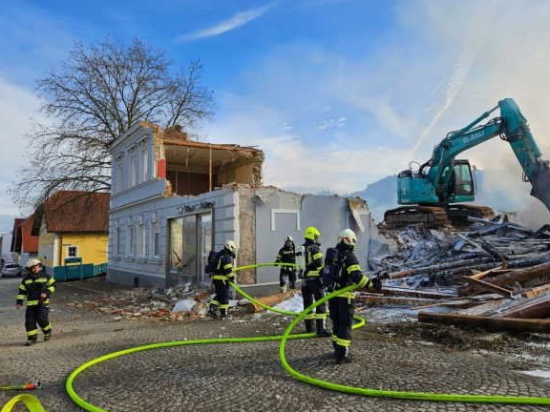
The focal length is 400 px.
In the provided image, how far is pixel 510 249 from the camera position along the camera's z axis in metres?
13.5

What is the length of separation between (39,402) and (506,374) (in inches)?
212

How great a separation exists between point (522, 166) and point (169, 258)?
1450 centimetres

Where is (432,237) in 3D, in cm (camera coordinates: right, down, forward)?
(698, 142, 1764)

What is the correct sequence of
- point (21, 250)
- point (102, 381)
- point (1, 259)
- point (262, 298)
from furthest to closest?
1. point (1, 259)
2. point (21, 250)
3. point (262, 298)
4. point (102, 381)

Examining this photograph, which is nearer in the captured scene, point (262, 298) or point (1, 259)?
point (262, 298)

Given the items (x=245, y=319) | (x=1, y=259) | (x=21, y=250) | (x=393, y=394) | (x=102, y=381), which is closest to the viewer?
(x=393, y=394)

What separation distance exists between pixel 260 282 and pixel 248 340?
579 centimetres

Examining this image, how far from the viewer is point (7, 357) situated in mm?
6944

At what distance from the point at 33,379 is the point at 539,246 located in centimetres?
1460

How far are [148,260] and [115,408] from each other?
1435 cm

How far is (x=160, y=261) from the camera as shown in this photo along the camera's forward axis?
55.1ft

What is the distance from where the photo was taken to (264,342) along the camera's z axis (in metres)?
7.09

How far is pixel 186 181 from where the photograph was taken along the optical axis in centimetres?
2340

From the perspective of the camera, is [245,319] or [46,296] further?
[245,319]

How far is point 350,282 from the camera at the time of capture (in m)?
5.70

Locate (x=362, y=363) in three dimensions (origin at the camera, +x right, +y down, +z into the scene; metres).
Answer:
(1.19, 2.16, 5.46)

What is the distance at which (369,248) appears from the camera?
1607 cm

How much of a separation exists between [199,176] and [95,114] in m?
9.12

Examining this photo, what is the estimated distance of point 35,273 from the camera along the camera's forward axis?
317 inches

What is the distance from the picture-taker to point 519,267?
37.8ft

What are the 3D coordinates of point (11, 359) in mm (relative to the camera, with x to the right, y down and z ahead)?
(-4395, 2562, 6785)

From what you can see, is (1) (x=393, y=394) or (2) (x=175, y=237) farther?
(2) (x=175, y=237)
